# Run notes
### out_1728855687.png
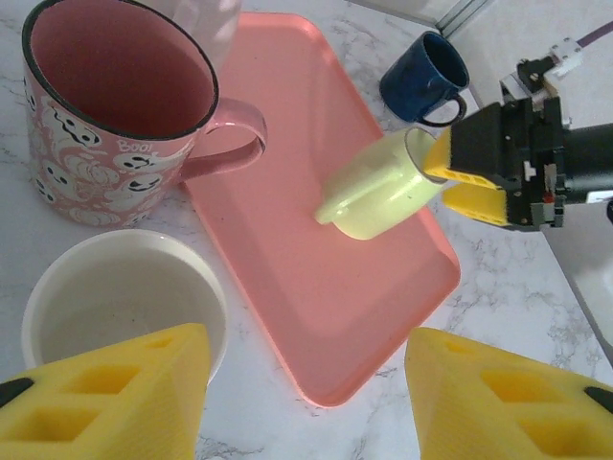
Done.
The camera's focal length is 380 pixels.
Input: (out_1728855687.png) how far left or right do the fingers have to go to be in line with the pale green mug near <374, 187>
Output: Right by 0.054 meters
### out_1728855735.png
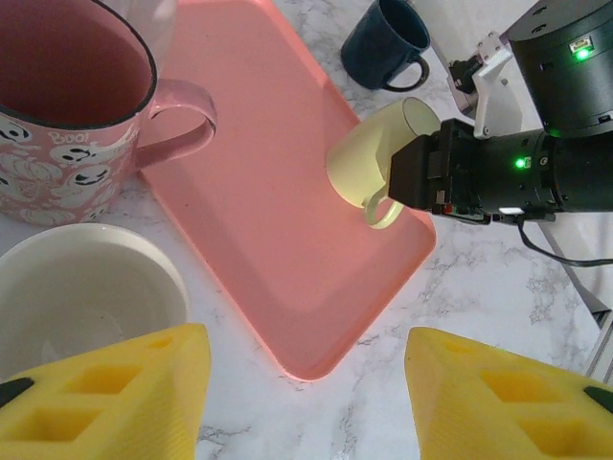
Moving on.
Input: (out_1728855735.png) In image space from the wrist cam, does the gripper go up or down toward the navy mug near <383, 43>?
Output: Up
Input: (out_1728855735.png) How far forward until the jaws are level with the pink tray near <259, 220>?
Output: 0.224 meters
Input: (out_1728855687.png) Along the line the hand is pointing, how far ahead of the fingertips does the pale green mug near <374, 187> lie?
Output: 0.231 meters
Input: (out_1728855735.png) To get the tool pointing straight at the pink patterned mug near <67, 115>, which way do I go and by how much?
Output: Left by 0.169 meters, up by 0.014 meters
